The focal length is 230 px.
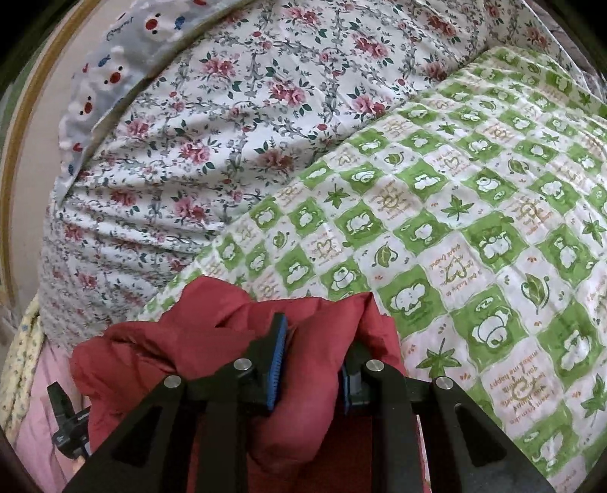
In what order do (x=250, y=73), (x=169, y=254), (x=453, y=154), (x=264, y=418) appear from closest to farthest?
1. (x=264, y=418)
2. (x=453, y=154)
3. (x=250, y=73)
4. (x=169, y=254)

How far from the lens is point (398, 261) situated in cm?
17.3

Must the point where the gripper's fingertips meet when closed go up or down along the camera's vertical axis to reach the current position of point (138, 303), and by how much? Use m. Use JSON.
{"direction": "down", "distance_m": 0.051}

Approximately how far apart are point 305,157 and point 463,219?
20.7 cm

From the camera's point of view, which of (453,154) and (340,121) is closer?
(453,154)

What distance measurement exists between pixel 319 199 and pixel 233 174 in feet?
0.41

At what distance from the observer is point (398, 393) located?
0.203ft

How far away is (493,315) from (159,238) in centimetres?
40.7

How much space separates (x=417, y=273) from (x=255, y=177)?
237 mm

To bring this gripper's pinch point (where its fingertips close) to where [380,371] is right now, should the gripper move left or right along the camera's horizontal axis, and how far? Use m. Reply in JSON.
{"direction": "right", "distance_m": 0.025}

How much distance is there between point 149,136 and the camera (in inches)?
9.40

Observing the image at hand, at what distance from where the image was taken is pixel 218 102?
0.24 meters

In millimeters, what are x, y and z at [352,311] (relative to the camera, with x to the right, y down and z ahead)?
(21, 24, 105)

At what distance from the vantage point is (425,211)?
0.587 feet

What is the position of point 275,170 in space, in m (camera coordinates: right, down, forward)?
(-0.043, -0.118, 0.292)

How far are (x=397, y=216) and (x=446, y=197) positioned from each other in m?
0.05

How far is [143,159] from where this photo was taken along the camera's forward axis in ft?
0.82

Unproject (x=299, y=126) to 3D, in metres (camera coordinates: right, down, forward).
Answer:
(-0.011, -0.170, 0.264)

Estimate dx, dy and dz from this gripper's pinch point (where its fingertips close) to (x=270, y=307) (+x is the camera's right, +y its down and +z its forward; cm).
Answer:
(-3.3, 0.5, 6.8)

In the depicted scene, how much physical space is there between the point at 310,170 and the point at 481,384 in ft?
0.92

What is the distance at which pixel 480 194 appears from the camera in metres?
0.15

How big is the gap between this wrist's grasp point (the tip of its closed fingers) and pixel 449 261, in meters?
0.11

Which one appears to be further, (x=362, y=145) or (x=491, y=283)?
(x=362, y=145)

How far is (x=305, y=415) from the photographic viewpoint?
6.8 centimetres

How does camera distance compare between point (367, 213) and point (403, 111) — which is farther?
point (403, 111)

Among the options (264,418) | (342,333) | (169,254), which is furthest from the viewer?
(169,254)

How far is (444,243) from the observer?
15.3cm
